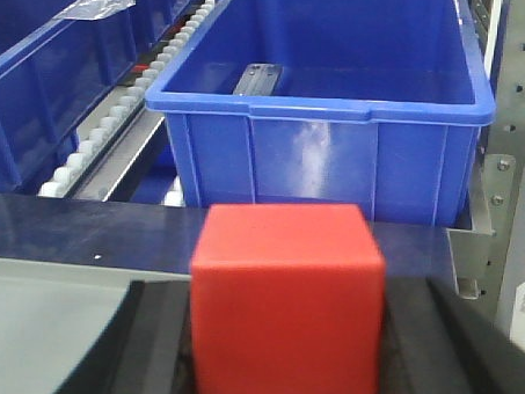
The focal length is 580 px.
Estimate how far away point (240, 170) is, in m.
0.616
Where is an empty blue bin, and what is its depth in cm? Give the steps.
Location: (325, 101)
Endpoints: (159, 76), (494, 102)
Size in pixels = sqrt((494 - 159)**2 + (102 - 76)**2) = 336 px
Actual size ~ 33.7 cm
Depth = focal length * actual size / size in pixels = 580 * 33.7 / 336 = 58.2 cm
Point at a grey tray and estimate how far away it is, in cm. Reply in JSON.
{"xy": [6, 344], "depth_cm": 45.1}
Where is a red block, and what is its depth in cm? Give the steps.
Location: (286, 308)
Endpoints: (190, 317), (383, 317)
Size in pixels = 383 - 190 = 193 px
Actual size ~ 3.5 cm
Depth = focal length * actual size / size in pixels = 580 * 3.5 / 193 = 10.5 cm
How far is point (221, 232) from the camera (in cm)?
11.3
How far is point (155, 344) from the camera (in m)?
0.094
